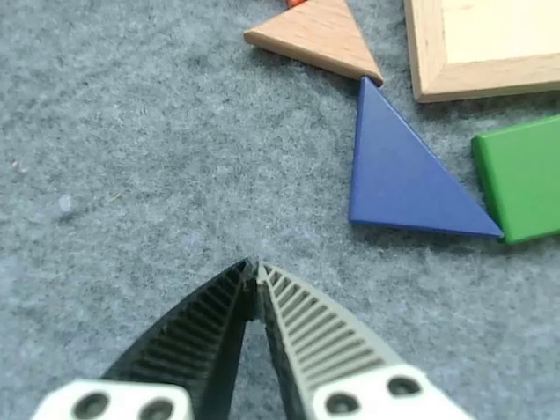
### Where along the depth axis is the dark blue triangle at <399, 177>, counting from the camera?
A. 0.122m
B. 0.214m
A

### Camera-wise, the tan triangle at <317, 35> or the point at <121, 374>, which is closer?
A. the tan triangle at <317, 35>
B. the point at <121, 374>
B

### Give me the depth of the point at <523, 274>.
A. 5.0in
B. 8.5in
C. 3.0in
A

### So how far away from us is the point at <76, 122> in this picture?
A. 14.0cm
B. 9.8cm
A

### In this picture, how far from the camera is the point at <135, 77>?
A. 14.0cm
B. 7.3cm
A

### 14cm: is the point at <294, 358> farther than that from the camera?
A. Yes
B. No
B

